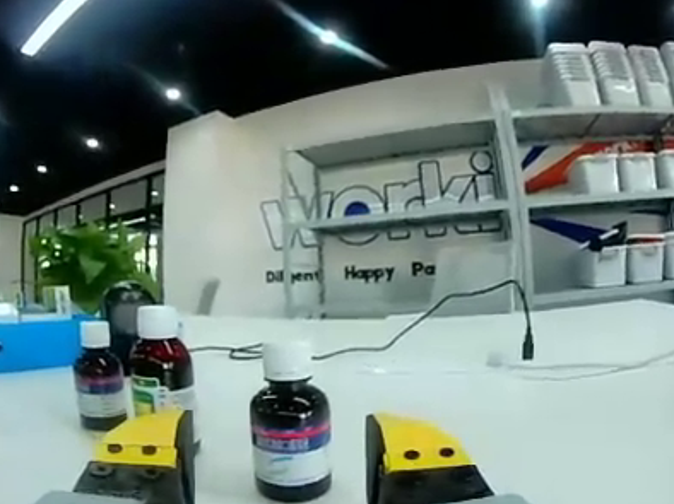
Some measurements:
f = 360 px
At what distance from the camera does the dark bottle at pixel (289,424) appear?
The photo places the dark bottle at pixel (289,424) at a depth of 0.18m.
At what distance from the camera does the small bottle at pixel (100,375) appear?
The photo places the small bottle at pixel (100,375) at a depth of 0.25m.
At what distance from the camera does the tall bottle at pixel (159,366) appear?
The photo places the tall bottle at pixel (159,366) at a depth of 0.22m.
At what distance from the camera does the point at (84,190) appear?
The photo places the point at (84,190) at a depth of 5.02m.
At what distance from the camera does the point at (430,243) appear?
The photo places the point at (430,243) at a depth of 2.66m.
